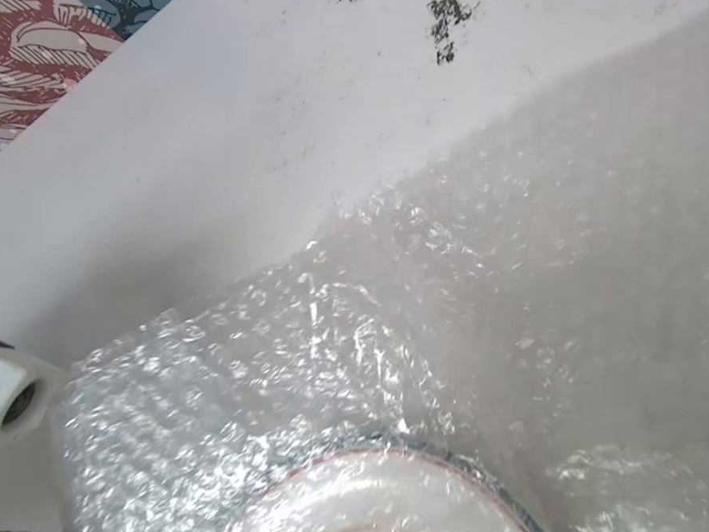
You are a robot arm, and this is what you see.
Tell me: the spot at pixel (362, 285) or the spot at pixel (566, 368), which is nearer the camera? -> the spot at pixel (566, 368)
Who's farther from the camera here, the spot at pixel (555, 343) or the spot at pixel (140, 256)? -> the spot at pixel (140, 256)
is the spot at pixel (28, 180) closer than 1 metre to the camera
Yes or no? -> yes
What's the 3D distance the spot at pixel (160, 50) to the spot at pixel (555, 343)? -> 0.43 metres
Which lies at a shorter distance from the camera: the spot at pixel (437, 226) or the spot at pixel (160, 50)? -> the spot at pixel (437, 226)
Taking depth into account, what's the distance between the spot at pixel (566, 368) and the spot at pixel (28, 180)? -> 0.55 metres
